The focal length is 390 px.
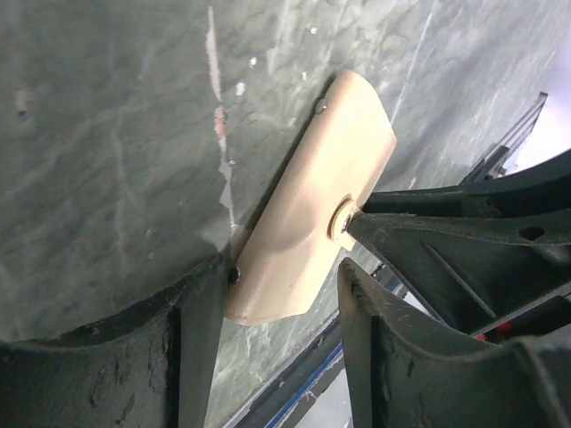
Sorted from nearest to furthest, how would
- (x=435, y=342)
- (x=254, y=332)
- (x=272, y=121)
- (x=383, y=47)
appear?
1. (x=435, y=342)
2. (x=272, y=121)
3. (x=383, y=47)
4. (x=254, y=332)

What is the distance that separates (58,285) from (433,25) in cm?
20.4

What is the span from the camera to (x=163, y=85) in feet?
0.327

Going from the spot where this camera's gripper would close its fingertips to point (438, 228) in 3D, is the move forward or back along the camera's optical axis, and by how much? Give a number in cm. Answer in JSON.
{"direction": "forward", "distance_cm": 2.6}

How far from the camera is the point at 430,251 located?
182mm

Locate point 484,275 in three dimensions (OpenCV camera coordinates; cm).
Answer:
(9.4, 2.9, 17.7)

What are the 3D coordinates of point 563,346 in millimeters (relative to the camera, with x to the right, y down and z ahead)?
(25, 12, 33)

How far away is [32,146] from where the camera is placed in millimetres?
83

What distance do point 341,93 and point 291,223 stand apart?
0.055 meters

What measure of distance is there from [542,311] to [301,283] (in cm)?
11.1

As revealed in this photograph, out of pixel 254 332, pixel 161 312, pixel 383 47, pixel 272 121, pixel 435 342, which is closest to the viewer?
pixel 435 342

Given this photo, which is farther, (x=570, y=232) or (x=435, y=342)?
(x=570, y=232)

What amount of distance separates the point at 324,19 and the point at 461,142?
257 millimetres

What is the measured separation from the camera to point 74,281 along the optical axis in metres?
0.106

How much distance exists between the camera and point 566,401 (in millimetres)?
30

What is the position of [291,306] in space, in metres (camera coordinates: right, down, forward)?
(0.003, 0.045, 0.187)

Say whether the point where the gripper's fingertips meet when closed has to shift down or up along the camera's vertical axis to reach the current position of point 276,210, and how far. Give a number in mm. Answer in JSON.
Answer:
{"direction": "up", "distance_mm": 20}

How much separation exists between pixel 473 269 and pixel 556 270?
0.108 feet

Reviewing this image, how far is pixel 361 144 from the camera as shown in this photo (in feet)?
0.565

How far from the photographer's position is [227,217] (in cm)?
14.3

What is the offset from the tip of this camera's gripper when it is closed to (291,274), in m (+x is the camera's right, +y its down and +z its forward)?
(0.004, 0.009, 0.024)

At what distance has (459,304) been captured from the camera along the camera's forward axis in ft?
0.615

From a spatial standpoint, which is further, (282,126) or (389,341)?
(282,126)

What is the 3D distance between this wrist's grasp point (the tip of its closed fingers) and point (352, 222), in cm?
5.7

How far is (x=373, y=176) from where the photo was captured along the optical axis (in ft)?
0.641

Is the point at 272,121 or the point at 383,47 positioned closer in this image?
the point at 272,121

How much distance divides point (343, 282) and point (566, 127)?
0.694 meters
